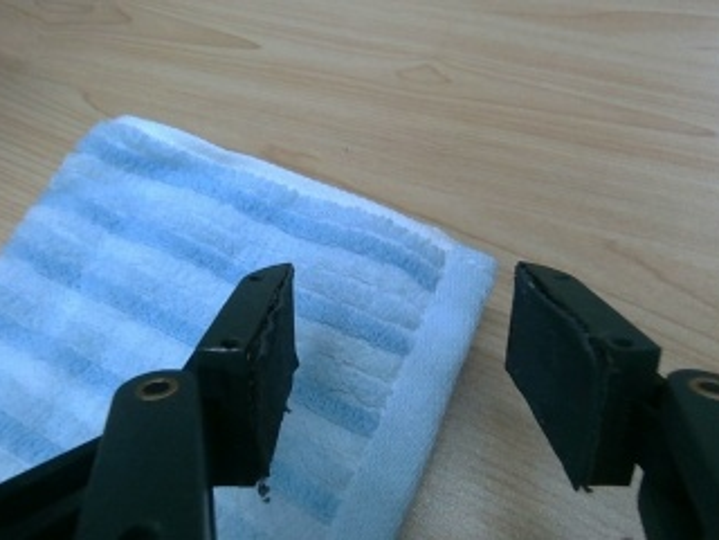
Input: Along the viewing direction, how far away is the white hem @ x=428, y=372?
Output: 0.102 m
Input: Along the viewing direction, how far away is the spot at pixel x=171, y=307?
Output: 0.119 m
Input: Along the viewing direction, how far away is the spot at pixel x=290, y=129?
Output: 0.177 m
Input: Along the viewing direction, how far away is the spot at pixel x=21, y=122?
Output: 0.194 m
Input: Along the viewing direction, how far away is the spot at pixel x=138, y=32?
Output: 0.221 m
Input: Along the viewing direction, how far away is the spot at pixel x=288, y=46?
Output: 0.205 m
